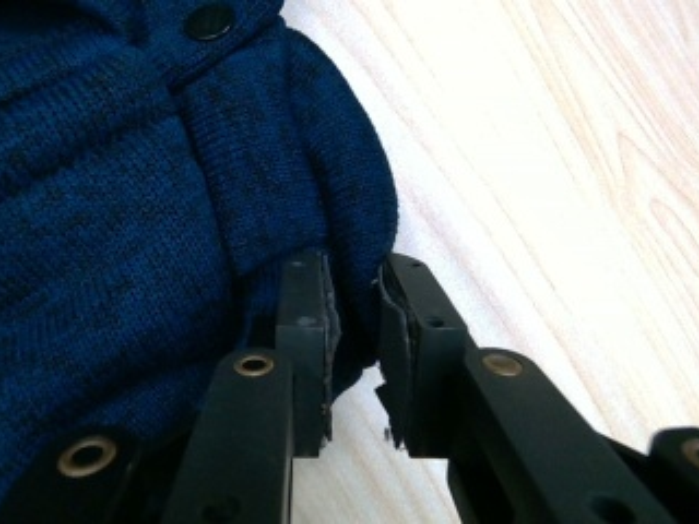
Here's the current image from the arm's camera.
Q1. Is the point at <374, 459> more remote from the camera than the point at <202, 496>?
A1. Yes

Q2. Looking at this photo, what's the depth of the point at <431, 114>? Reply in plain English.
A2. The point at <431, 114> sits 15.8 centimeters from the camera.

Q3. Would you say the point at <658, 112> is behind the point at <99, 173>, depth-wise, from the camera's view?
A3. Yes

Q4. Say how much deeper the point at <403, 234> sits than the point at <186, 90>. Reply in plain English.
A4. Relative to the camera, the point at <403, 234> is deeper than the point at <186, 90> by 4.3 centimeters.

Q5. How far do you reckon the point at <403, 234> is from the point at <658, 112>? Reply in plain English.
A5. The point at <403, 234> and the point at <658, 112> are 11.6 centimeters apart.

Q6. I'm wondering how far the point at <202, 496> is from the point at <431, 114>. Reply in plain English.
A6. The estimated distance from the point at <202, 496> to the point at <431, 114> is 13.8 centimeters.

